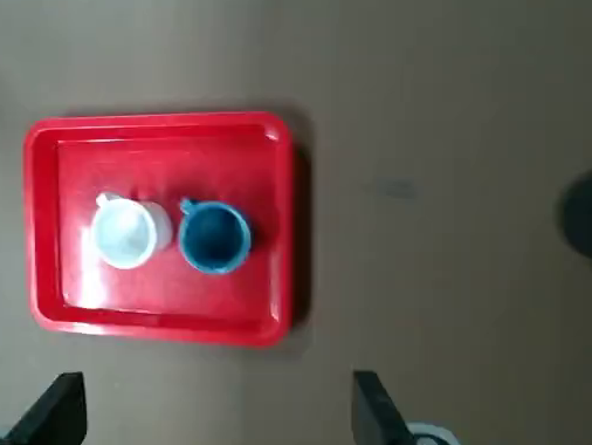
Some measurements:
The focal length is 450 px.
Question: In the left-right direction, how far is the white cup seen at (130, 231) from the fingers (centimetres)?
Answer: Left: 13.0 cm

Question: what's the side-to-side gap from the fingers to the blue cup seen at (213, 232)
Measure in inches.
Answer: Left: 1.3 in

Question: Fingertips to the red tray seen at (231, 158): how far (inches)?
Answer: 15.7 in

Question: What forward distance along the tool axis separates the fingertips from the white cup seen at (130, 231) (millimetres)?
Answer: 375 mm

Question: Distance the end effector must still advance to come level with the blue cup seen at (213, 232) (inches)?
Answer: 15.0 in

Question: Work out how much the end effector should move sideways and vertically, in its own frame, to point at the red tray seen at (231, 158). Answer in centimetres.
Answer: Left: 1.2 cm; up: 7.8 cm

